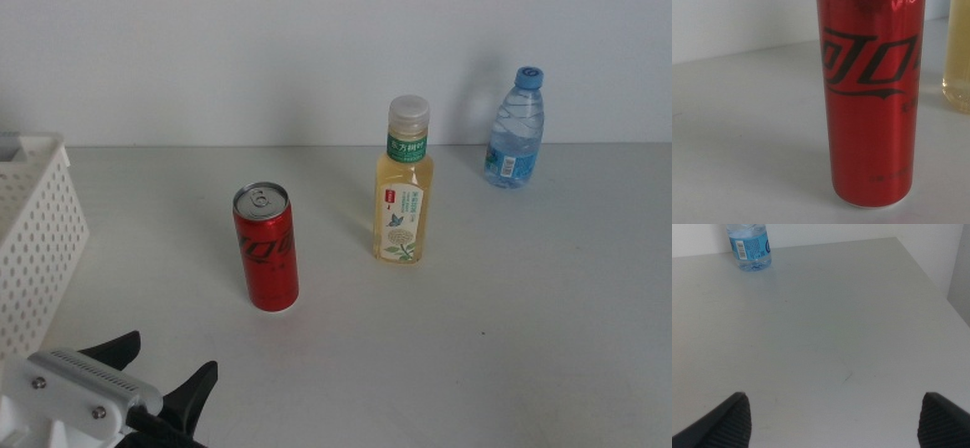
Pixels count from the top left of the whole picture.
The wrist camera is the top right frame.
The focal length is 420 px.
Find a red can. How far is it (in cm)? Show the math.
Position in the image: (870, 99)
Edges: (825, 101), (917, 101)
Size in the image = 917 − 825 = 92 px
Actual size ≈ 5.2 cm
Distance = focal length × actual size / size in the image = 420 × 5.2 / 92 = 23.7 cm
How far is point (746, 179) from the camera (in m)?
0.32
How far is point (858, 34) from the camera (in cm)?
19.8
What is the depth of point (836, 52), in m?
0.21
